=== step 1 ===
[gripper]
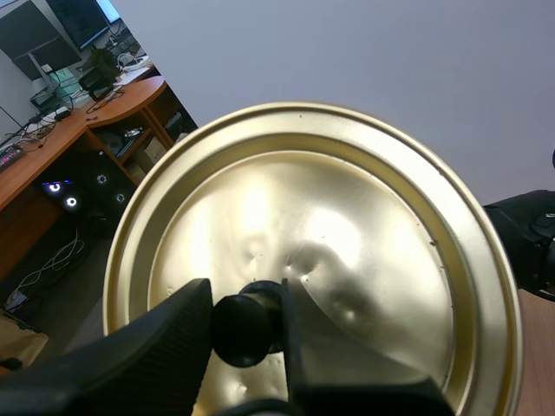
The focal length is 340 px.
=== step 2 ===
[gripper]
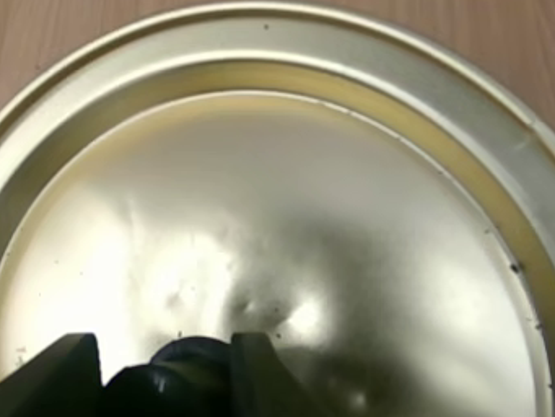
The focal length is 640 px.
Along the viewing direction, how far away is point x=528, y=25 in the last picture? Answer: Roughly 10.4 inches.
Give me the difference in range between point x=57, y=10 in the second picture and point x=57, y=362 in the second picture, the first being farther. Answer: by 9.5 inches
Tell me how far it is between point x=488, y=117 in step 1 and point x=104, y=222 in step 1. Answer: 89.1 inches or so.
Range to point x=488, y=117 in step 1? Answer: 16.6 inches from the camera.
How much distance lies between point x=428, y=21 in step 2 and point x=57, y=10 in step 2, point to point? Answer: Roughly 7.9 inches.
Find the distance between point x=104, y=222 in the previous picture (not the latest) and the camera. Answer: Point x=104, y=222 in the previous picture (not the latest) sits about 85.5 inches away.
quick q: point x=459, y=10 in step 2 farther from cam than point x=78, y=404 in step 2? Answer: yes
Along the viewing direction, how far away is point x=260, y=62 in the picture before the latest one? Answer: The depth is 17.9 inches.
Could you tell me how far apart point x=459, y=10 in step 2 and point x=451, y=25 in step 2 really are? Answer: Around 0.3 inches, point to point.
